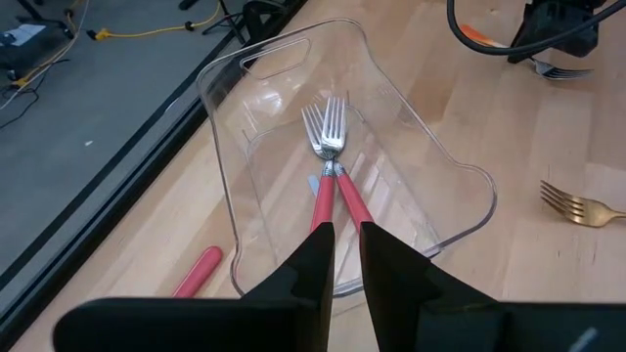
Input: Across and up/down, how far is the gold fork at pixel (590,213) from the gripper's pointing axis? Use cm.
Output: It's 22.5cm right and 6.5cm down in the gripper's frame.
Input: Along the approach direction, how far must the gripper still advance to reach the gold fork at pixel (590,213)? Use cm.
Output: 14.8cm forward.
